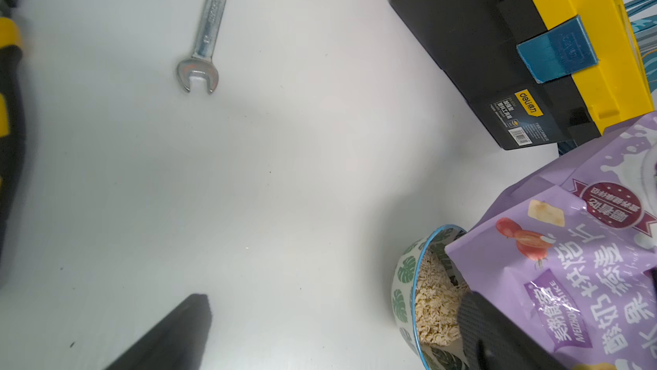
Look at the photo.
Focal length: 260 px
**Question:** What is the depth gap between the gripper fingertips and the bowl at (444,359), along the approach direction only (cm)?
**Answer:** 6.7 centimetres.

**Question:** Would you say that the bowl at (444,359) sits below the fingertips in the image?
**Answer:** Yes.

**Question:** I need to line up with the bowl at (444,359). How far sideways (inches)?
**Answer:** Right by 3.8 inches.

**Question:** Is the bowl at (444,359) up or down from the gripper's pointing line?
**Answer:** Down.

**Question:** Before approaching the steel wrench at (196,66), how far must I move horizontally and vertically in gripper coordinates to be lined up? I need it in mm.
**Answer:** Left by 97 millimetres / up by 56 millimetres.

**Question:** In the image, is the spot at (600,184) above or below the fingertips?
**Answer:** Above.

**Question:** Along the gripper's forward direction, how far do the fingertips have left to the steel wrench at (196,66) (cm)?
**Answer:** 13.1 centimetres.

